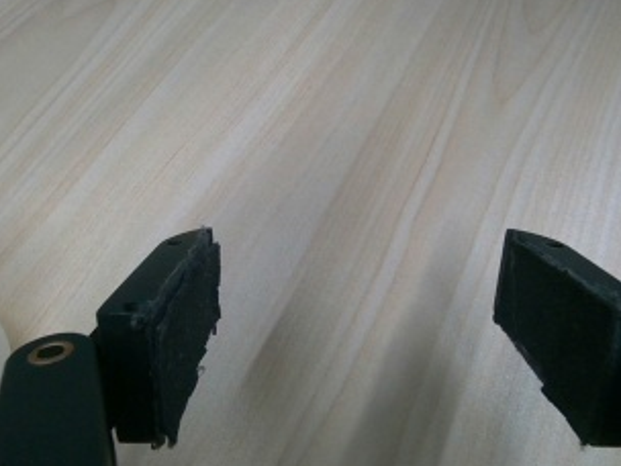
The point at (307, 358) sits 127 mm from the camera.
From the viewpoint of this photo, the point at (593, 401) is 71 mm away.
Comparing how far the point at (246, 27) and the point at (440, 432) are from the camera, the farther is the point at (246, 27).
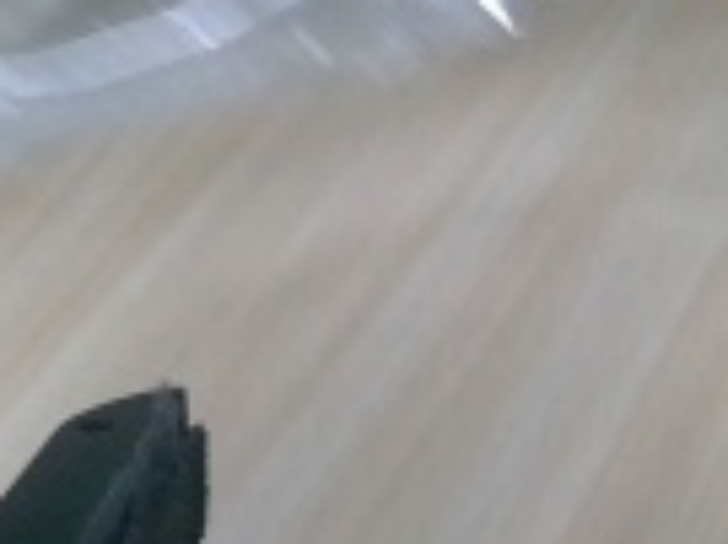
The point at (466, 105) sits 212 mm from the camera.
From the viewpoint of this photo, the point at (385, 175) is 204 mm away.
Comparing how far the point at (78, 530) and the point at (353, 492) are from the camera, the farther is the point at (353, 492).
